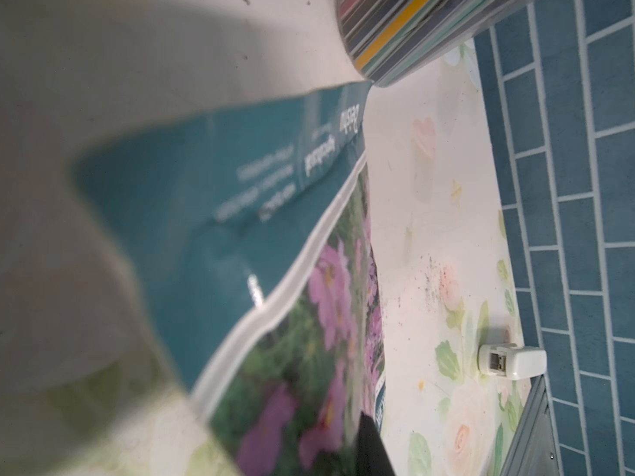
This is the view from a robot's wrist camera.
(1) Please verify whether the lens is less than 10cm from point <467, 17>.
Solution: No
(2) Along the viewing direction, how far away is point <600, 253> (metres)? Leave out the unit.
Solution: 0.340
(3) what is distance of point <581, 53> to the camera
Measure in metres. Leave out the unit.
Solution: 0.301
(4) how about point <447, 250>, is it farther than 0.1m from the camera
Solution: Yes
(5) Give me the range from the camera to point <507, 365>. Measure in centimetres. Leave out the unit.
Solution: 27.4
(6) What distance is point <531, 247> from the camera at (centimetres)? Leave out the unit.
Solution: 39.7
